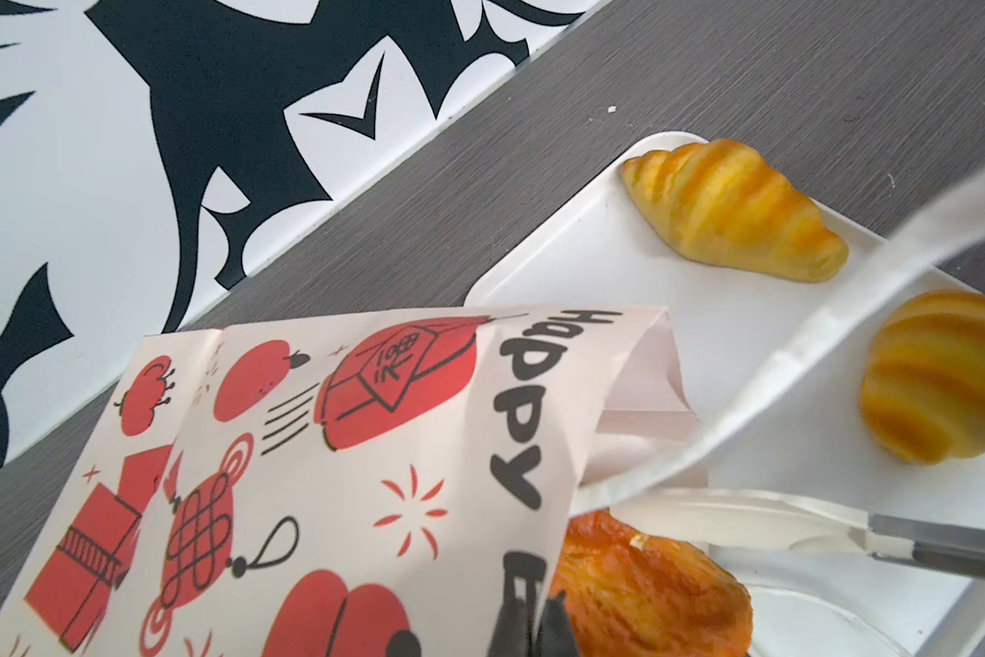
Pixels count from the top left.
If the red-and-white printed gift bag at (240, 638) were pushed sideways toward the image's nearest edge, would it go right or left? left
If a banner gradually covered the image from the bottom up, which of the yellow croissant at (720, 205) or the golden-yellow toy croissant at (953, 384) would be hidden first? the golden-yellow toy croissant
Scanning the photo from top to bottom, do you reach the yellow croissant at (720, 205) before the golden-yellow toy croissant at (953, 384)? yes
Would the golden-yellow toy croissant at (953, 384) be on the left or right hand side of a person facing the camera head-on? left
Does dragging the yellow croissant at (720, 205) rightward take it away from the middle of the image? yes
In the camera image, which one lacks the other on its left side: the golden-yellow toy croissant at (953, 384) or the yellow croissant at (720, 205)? the yellow croissant
